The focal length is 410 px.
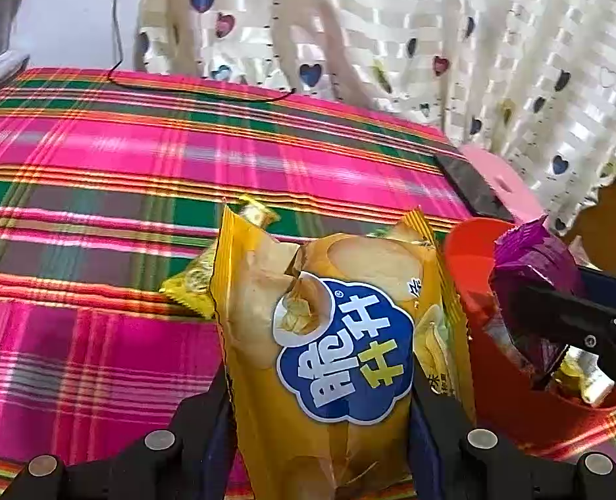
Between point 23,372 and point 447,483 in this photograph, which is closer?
point 447,483

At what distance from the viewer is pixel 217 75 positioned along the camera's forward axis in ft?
2.11

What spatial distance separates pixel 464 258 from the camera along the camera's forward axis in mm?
380

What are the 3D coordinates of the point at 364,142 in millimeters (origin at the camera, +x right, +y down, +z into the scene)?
(82, -156, 571)

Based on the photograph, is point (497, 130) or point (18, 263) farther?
point (497, 130)

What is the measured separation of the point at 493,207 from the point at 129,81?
556mm

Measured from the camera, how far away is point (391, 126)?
0.66 metres

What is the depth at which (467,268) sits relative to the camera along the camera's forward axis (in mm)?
371

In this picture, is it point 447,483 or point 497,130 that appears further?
point 497,130

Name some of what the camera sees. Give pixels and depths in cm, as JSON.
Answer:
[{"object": "yellow chip bag", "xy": [332, 364], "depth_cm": 9.1}, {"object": "bowl", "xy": [477, 252], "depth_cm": 38.8}, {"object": "packet", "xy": [536, 265], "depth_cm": 14.3}]

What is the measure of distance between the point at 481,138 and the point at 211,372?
0.85 metres

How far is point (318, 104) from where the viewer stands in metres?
0.64

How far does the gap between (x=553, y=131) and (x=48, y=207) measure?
3.412 feet

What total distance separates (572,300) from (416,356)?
3.04 inches

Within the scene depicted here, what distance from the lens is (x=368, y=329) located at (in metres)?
0.10

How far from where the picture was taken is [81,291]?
238 mm

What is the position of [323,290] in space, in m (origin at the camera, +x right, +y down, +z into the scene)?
(0.004, 0.010, 0.101)

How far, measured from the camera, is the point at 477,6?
68.1 centimetres
